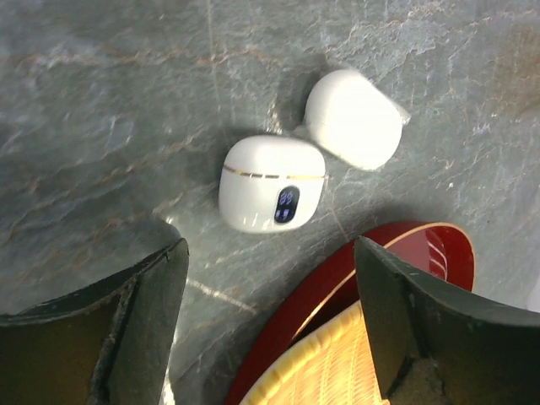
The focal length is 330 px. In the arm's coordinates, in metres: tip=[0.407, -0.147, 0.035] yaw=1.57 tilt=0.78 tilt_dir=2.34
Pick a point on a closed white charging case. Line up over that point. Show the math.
Closed white charging case: at (272, 184)
Where the gripper would land: (241, 225)
Offset right in the image ≈ 0.003 m
Offset up in the image ≈ 0.028 m
Image right, in the arm's axes = (cos(yaw), sin(yaw)) = (cos(1.57), sin(1.57)) = (0.001, 1.000)
Image up, in the arm's axes = (-sin(yaw), cos(yaw)) = (-1.000, 0.001)
Move = offset right × image right + offset up × image up = 0.003 × (0.001, 1.000) + 0.028 × (-1.000, 0.001) = (-0.028, 0.003) m
New position = tip + move = (0.407, -0.147) + (-0.028, 0.003) = (0.379, -0.144) m
Distance to move = √((-0.028)² + 0.003²) = 0.028 m
Lined up before moving (within 0.02 m)? 0.028 ≥ 0.02, so no
